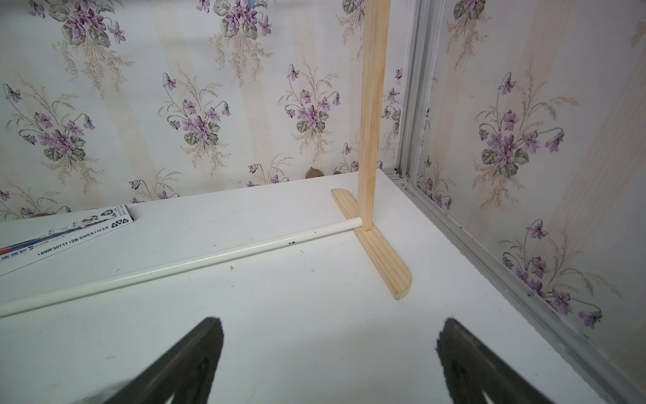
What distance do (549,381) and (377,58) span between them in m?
0.296

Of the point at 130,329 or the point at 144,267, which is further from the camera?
the point at 144,267

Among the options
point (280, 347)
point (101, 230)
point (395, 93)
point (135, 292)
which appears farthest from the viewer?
point (395, 93)

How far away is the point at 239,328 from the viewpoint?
0.227m

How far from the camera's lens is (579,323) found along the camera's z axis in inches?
10.20

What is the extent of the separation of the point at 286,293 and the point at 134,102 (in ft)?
1.377

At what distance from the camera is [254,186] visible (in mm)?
508

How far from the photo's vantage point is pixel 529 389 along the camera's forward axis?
0.061 m

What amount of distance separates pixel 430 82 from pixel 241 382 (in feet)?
1.710

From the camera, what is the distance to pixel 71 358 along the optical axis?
210 mm

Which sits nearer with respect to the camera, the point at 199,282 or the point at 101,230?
the point at 199,282

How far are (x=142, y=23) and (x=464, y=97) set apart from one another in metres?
0.534

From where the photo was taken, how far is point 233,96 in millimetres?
430

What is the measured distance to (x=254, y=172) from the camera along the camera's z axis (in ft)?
1.635

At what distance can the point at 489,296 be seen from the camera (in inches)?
9.59

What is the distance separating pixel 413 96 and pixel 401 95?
0.086 feet

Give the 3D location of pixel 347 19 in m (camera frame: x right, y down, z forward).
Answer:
(0.040, -0.305, 0.409)

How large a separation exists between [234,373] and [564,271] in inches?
14.84

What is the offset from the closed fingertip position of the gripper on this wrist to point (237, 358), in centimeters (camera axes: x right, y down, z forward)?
(-8.0, 8.2, 10.9)

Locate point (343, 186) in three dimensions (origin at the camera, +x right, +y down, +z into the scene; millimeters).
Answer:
(37, -27, 458)

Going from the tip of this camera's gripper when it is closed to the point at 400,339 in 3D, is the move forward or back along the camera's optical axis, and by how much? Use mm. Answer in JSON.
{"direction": "forward", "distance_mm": 116}

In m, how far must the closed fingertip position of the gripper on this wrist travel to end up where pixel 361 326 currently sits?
0.148

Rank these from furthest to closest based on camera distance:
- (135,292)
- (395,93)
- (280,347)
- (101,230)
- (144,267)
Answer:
1. (395,93)
2. (101,230)
3. (144,267)
4. (135,292)
5. (280,347)

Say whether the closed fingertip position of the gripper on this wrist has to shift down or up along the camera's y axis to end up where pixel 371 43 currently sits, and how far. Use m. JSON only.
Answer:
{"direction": "up", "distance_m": 0.193}

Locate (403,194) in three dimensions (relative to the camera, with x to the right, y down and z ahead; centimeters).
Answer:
(14.6, -1.1, 42.1)

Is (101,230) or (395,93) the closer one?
(101,230)

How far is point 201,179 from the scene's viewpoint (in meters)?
0.480
